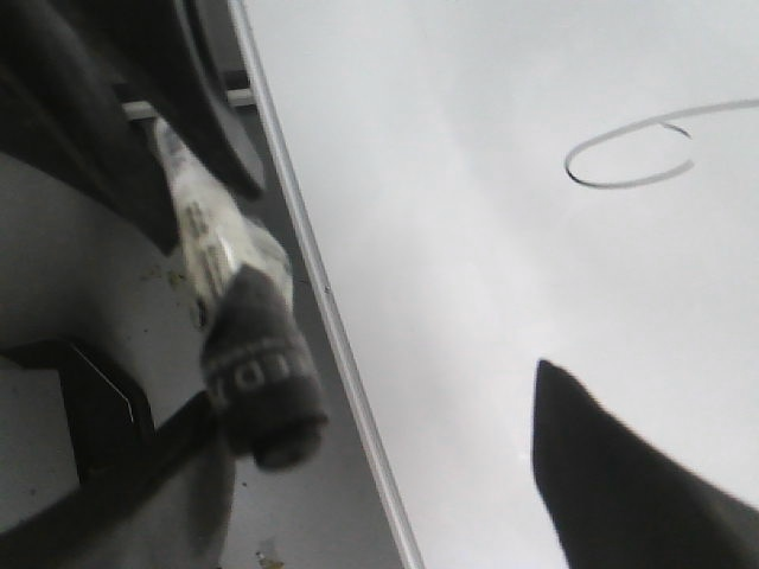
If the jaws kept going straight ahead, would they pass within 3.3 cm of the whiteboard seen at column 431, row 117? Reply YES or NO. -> NO.
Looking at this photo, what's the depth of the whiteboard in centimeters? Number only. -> 39.0
